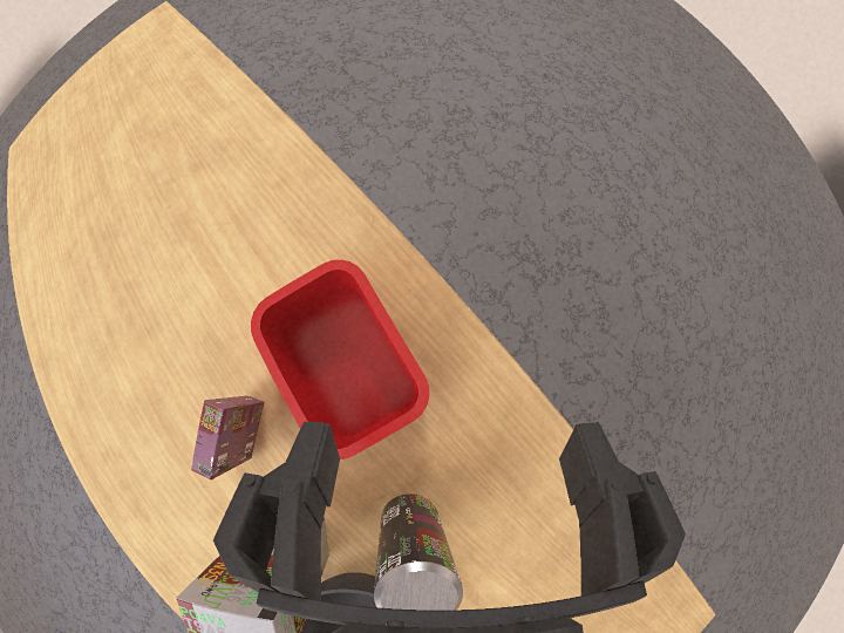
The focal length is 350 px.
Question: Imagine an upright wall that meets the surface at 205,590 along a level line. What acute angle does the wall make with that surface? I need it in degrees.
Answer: 0

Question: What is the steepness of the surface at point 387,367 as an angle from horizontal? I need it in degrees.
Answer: 0

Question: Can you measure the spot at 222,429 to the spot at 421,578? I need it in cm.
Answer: 17

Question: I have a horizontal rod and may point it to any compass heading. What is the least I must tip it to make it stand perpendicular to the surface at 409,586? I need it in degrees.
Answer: 90

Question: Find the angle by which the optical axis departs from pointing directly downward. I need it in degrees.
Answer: 11

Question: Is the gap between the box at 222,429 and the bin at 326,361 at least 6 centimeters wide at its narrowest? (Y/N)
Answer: N

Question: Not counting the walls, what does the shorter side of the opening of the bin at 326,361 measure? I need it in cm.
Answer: 8

